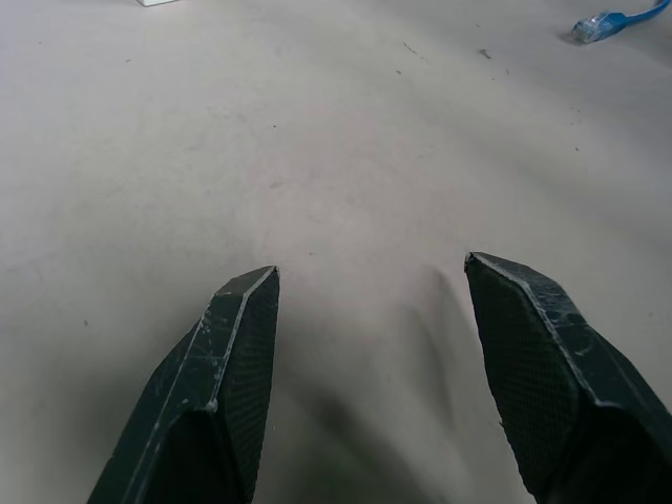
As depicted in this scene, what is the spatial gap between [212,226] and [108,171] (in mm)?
41

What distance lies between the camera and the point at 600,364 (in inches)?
2.38

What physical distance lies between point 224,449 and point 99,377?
4.6cm

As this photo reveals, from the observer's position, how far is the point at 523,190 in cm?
14.3

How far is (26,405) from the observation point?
8.6 cm

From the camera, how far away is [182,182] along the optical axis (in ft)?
0.428

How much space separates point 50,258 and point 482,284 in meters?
0.113

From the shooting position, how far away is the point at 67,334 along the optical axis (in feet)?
0.319

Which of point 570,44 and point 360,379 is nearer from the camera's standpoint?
point 360,379

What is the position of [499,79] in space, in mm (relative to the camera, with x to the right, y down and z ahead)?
(75, -80, 188)

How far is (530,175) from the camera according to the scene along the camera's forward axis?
0.148 meters

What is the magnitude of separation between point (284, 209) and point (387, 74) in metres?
0.093

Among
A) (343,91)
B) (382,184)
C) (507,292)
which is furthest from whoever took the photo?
(343,91)

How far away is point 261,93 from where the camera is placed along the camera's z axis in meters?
0.163

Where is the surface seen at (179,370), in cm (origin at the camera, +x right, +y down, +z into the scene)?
(-2.4, 1.8, 6.3)

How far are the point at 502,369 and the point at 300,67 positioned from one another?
147 millimetres

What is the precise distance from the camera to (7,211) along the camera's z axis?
0.385 ft

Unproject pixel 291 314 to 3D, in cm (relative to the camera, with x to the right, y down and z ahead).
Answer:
(-1.1, 1.6, 10.6)

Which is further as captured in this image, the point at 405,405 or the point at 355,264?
the point at 355,264

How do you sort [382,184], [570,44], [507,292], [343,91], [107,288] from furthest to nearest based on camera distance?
[570,44] > [343,91] > [382,184] > [107,288] > [507,292]

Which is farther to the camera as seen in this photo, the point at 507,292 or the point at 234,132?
the point at 234,132

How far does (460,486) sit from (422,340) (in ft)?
0.109

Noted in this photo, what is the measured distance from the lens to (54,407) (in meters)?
0.086
